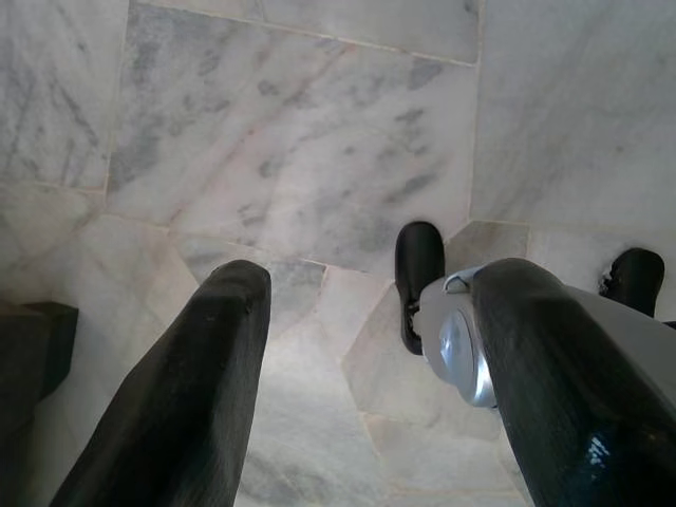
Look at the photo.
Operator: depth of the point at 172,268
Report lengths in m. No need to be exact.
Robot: 0.67 m, roughly.
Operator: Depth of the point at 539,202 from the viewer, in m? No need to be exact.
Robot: Roughly 0.60 m from the viewpoint.
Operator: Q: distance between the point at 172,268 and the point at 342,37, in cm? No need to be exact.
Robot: Close to 43 cm.
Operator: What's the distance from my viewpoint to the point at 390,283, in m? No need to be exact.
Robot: Roughly 0.63 m from the viewpoint.
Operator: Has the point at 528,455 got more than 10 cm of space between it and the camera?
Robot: No
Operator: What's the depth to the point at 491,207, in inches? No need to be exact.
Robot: Roughly 24 in from the viewpoint.
